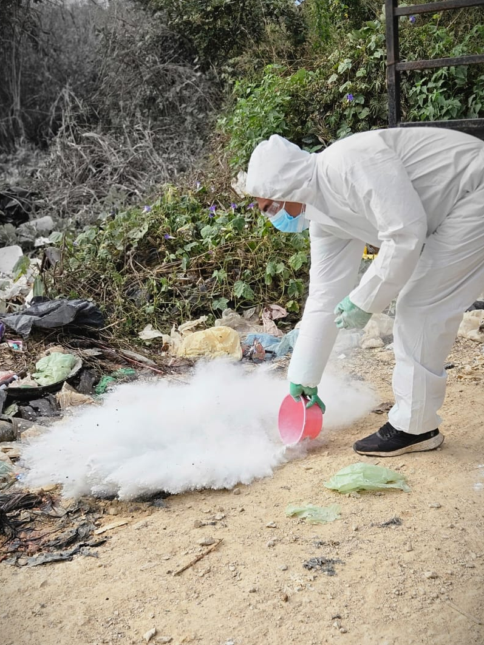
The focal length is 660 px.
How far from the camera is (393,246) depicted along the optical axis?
7.83 ft

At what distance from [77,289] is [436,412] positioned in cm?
288

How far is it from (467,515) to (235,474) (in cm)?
92

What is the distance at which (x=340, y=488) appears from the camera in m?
2.57

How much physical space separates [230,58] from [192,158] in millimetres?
1790

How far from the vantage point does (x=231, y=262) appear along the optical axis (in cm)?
492

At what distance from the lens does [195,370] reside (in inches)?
155

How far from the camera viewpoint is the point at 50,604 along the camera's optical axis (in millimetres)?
2080

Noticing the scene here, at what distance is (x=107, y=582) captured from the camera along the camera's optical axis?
85.0 inches

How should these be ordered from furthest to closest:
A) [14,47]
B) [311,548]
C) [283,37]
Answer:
[14,47] > [283,37] > [311,548]

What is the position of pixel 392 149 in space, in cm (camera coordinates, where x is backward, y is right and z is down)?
(-246, 55, -63)

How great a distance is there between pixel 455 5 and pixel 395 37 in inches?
19.9

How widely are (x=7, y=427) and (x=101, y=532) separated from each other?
1015 mm

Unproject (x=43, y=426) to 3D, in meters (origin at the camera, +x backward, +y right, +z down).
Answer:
(-3.34, -1.01, 0.53)

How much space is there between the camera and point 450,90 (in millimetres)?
5543

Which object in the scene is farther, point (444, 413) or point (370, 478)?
point (444, 413)

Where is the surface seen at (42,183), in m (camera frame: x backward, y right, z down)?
(-7.22, -2.16, -1.50)

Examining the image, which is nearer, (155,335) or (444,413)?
(444,413)

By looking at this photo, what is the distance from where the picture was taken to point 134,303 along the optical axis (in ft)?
15.7

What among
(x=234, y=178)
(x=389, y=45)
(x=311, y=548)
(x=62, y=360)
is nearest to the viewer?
(x=311, y=548)

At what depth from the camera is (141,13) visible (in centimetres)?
855

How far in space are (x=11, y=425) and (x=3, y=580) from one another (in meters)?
1.16
